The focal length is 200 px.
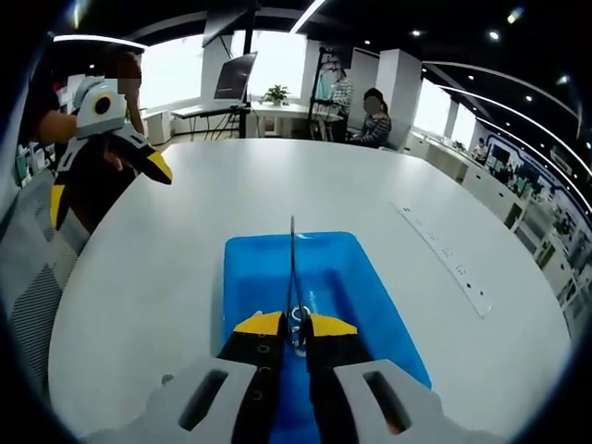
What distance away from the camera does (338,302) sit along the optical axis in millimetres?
181

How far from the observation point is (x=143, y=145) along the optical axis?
0.577 feet

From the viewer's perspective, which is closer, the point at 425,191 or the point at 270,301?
the point at 270,301

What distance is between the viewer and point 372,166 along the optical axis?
54.7 cm

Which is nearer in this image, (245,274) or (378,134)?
(245,274)

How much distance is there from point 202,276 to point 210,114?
0.674 meters

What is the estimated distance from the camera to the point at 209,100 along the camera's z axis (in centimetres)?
331.1

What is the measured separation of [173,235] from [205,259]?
7.1 cm

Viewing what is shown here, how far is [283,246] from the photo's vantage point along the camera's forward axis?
17.7cm

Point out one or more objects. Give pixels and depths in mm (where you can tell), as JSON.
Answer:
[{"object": "container", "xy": [338, 268], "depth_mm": 201}, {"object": "tweezers", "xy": [293, 264]}]

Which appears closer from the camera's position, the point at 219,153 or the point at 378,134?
the point at 219,153

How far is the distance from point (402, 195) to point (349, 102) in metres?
1.774

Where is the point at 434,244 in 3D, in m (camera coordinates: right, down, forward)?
(0.237, 0.032, 0.276)

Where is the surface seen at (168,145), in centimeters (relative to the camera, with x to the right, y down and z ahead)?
(-249.9, -156.7, 298.7)

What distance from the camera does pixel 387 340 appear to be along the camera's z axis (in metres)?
0.121

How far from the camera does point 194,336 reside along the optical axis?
0.442 ft

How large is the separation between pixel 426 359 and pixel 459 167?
3349 millimetres

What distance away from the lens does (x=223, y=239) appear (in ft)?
0.779
